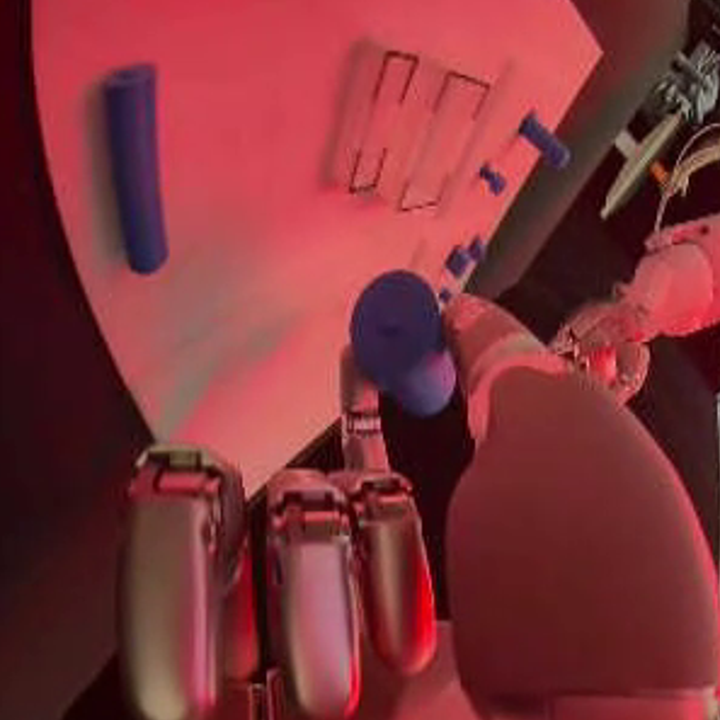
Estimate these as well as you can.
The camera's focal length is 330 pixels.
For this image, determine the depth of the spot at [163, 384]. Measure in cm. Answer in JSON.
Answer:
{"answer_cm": 15.9}
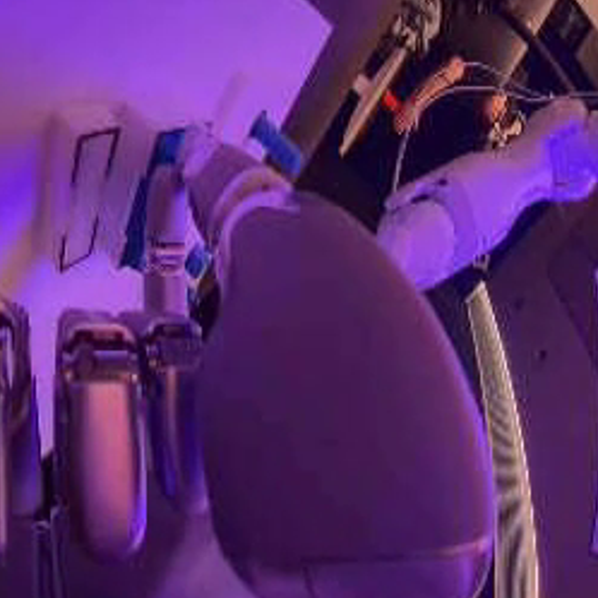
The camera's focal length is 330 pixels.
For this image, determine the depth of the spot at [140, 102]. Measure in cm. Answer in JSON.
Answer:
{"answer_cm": 11.6}
